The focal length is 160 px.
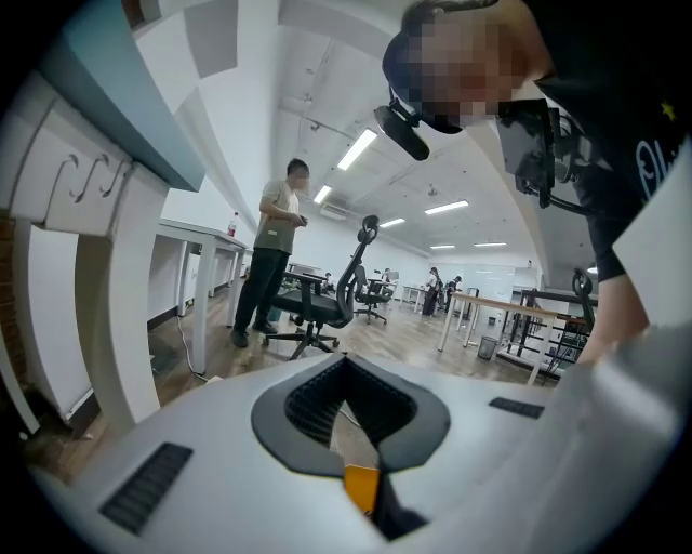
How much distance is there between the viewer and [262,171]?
2.645 m

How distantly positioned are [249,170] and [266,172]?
1.396 m

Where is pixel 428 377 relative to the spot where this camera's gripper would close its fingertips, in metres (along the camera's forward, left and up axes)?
(-0.042, -0.033, 0.001)

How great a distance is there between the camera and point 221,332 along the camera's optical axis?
1.151 metres

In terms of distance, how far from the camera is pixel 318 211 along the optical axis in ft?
18.331

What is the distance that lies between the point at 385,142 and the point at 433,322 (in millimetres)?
3997

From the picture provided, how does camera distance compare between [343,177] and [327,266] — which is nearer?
[343,177]

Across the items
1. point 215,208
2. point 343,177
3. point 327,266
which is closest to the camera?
point 215,208

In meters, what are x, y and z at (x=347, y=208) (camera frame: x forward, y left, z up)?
(5.606, -0.068, 2.280)

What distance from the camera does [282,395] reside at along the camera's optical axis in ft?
0.198

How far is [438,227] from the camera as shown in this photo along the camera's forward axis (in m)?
5.438

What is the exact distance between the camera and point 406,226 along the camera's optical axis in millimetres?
5654

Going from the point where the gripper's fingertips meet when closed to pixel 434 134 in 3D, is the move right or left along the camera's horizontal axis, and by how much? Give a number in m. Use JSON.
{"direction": "right", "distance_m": 1.507}

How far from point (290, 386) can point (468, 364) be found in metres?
2.164

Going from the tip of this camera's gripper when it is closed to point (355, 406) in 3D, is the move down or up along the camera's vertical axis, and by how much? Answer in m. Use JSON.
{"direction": "down", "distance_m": 0.033}

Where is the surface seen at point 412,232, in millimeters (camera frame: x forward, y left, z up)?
(5642, -2447, 1462)

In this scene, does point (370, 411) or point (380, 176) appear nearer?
point (370, 411)

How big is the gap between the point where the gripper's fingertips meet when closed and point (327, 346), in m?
1.215

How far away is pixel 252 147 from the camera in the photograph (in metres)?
1.687

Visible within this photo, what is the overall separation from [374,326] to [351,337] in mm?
772

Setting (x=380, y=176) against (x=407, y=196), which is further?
(x=407, y=196)

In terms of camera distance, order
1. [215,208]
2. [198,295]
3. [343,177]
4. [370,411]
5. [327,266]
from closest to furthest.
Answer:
[370,411] → [198,295] → [215,208] → [343,177] → [327,266]

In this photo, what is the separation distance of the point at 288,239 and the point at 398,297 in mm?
4877

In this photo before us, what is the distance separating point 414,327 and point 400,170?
11.338ft

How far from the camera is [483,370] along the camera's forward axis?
125.6 centimetres

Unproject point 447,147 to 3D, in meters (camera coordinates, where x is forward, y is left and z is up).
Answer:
(2.284, -1.865, 2.289)

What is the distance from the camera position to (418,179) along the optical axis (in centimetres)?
347.0
